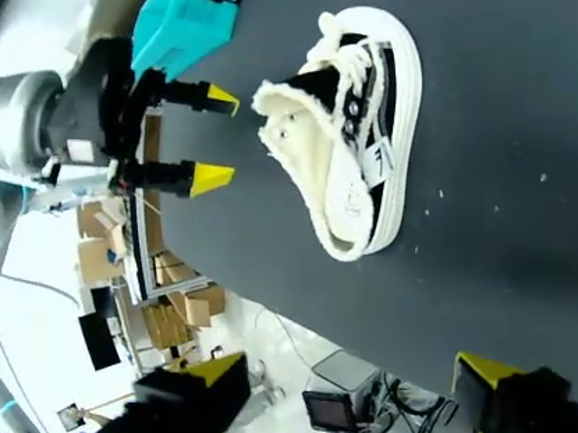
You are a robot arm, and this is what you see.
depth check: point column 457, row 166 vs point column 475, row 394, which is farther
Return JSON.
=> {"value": "point column 457, row 166"}
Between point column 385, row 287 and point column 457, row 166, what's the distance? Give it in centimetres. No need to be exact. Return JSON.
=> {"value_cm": 15}
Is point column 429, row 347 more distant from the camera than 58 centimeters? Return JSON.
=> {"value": false}
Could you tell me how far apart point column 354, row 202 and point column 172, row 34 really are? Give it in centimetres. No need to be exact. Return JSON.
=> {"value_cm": 48}
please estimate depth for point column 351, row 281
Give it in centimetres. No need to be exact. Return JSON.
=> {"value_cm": 33}
